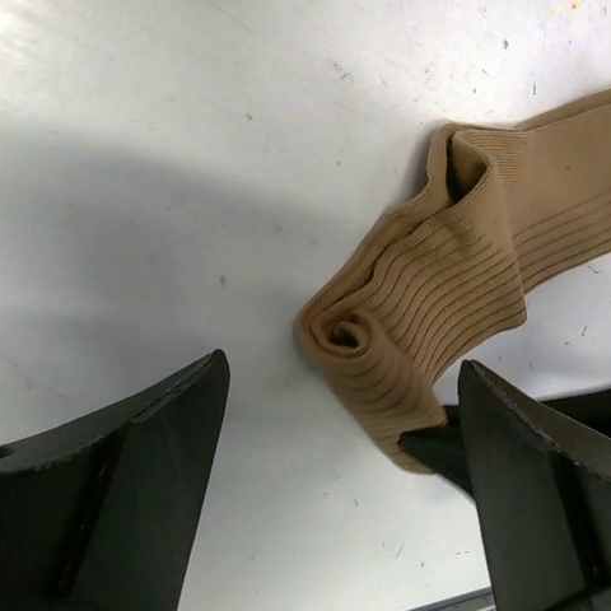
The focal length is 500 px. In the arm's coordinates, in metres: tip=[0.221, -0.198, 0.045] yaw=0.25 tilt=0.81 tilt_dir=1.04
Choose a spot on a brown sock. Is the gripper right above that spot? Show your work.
Brown sock: at (521, 204)
Going straight down, the gripper lands at: (283, 328)
Error right in the picture ≈ 0.115 m
Error up in the picture ≈ 0.037 m
Picture right, in the arm's axes = (cos(yaw), sin(yaw)) = (cos(0.25), sin(0.25)) = (0.969, 0.247)
Picture up, in the arm's axes = (-sin(yaw), cos(yaw)) = (-0.247, 0.969)
Move = error right × picture right + error up × picture up = 0.115 × (0.969, 0.247) + 0.037 × (-0.247, 0.969) = (0.102, 0.064) m
Goal = tip + move = (0.221, -0.198) + (0.102, 0.064) = (0.323, -0.134) m
Length of the move = √(0.102² + 0.064²) = 0.120 m
Lined up (within 0.02 m)? 0.120 ≥ 0.02, so no
